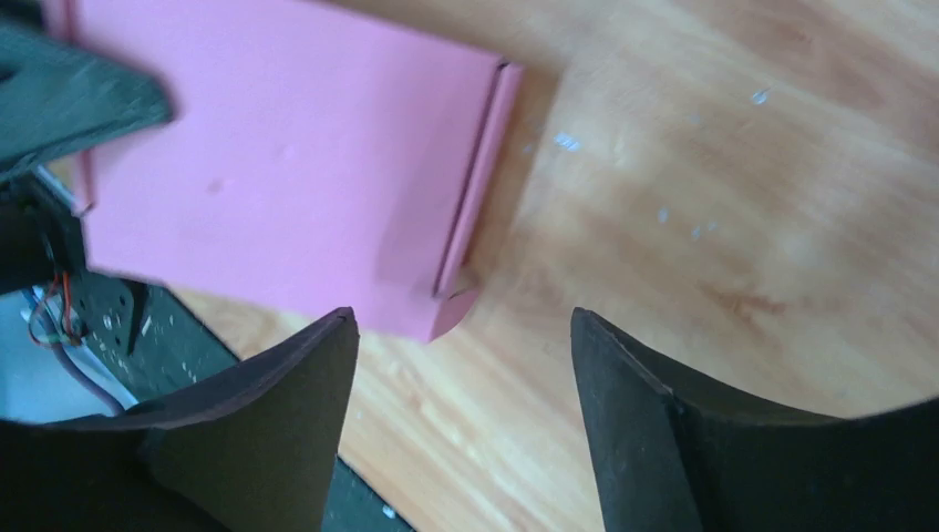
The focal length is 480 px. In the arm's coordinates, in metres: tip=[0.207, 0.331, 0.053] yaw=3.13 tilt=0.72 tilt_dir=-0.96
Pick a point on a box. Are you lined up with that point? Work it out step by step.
Box: at (277, 166)
Where the gripper would land if it went straight down: (497, 282)
Error right in the image ≈ -0.055 m
Error up in the image ≈ 0.046 m
Image right, in the arm's axes = (cos(yaw), sin(yaw)) = (cos(3.13), sin(3.13)) = (-1.000, 0.012)
Image up, in the arm's axes = (-sin(yaw), cos(yaw)) = (-0.012, -1.000)
Move = error right * image right + error up * image up = -0.055 * (-1.000, 0.012) + 0.046 * (-0.012, -1.000) = (0.054, -0.047) m
Target = tip + move = (0.207, 0.331) + (0.054, -0.047) = (0.261, 0.284) m
Distance to move = sqrt(0.054^2 + (-0.047)^2) = 0.072 m
Lined up (within 0.02 m)? 0.072 >= 0.02, so no
